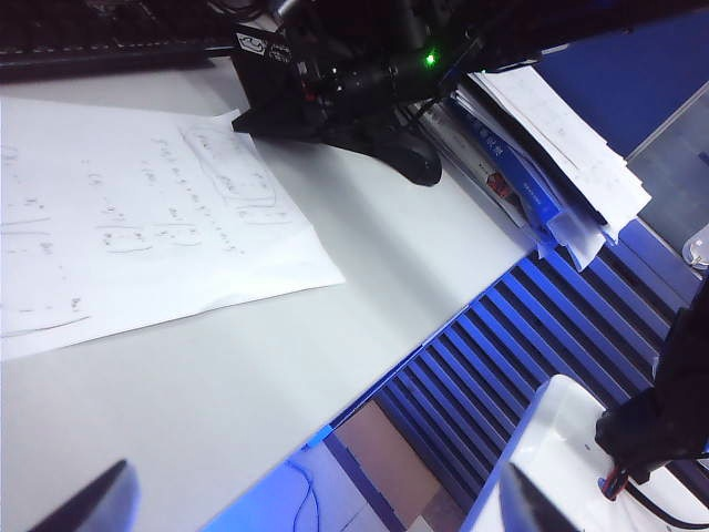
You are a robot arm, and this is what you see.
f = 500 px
left or right the paper seen at (146,218) ... left
TCP to the paper seen at (146,218) along tool axis ... 25.9 cm
